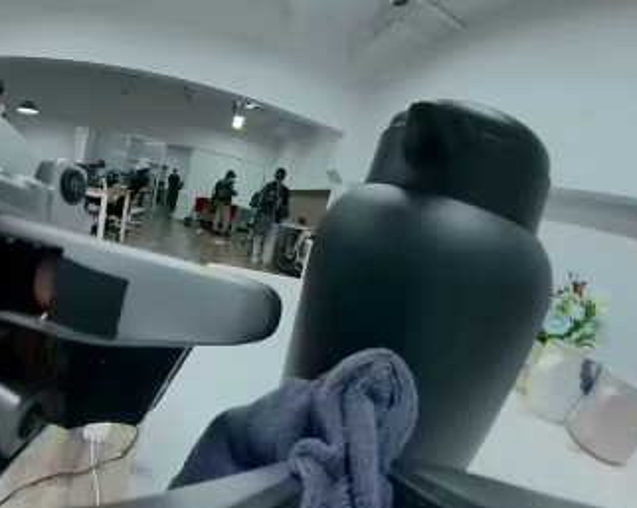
Pixel (479, 56) sits 2.22 m from the camera.
Between pixel (313, 48) and pixel (457, 80), the one closer to the camera is pixel (457, 80).
Of pixel (541, 131) and pixel (248, 52), the lower depth value goes to pixel (541, 131).
